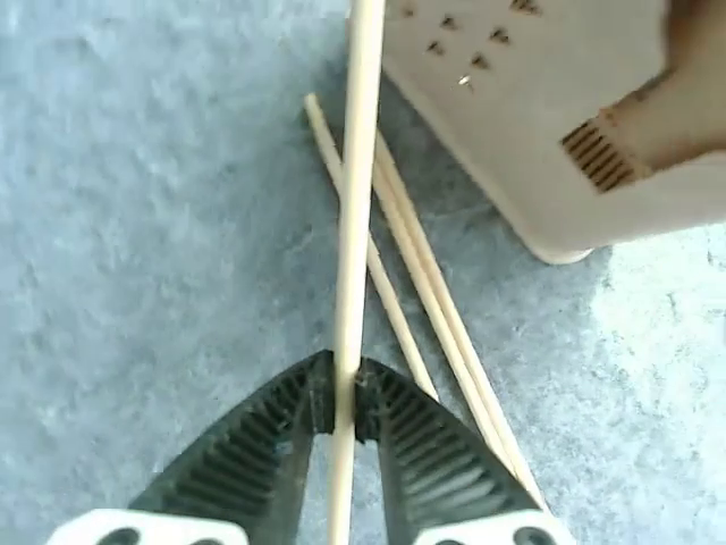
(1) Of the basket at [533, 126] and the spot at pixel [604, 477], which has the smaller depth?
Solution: the basket at [533, 126]
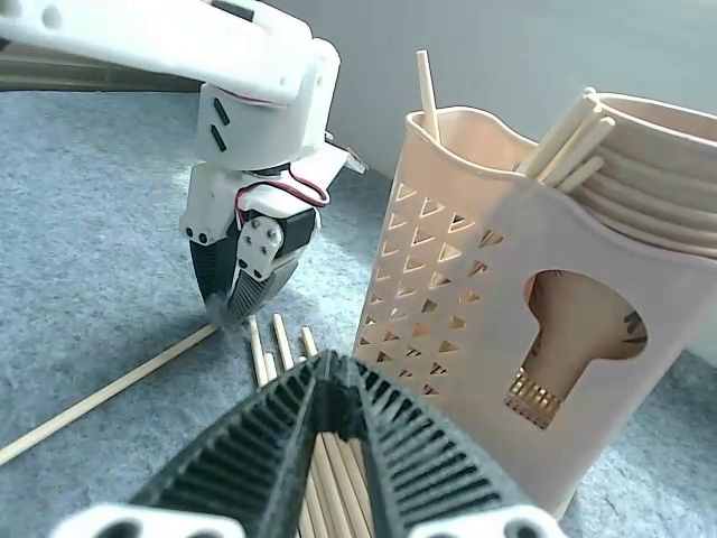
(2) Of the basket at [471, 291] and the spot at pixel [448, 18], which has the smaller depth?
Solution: the basket at [471, 291]
